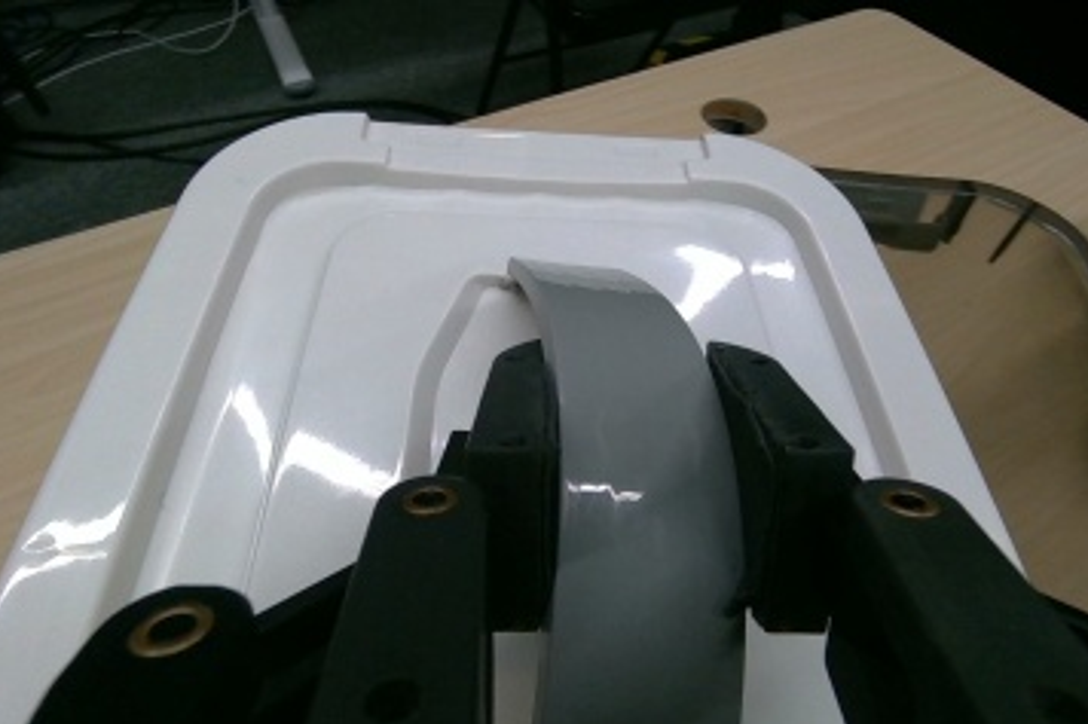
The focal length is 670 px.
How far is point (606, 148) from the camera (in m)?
0.19
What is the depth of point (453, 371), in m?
0.15
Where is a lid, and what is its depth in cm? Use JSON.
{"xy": [297, 322], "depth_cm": 15.8}
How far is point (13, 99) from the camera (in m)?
1.53
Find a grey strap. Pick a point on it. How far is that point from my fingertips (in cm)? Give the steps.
Where the fingertips would meet: pixel (634, 411), depth ≈ 11.4 cm
Grey strap: pixel (618, 352), depth ≈ 9.4 cm
Ahead = object depth − fingertip depth = 9.4 − 11.4 = -2.0 cm
Right of the fingertips ≈ -0.4 cm
Down from the fingertips ≈ -0.9 cm
Total distance = √(ahead² + right² + down²) = √((-2.0)² + (-0.4)² + (-0.9)²) = 2.2 cm
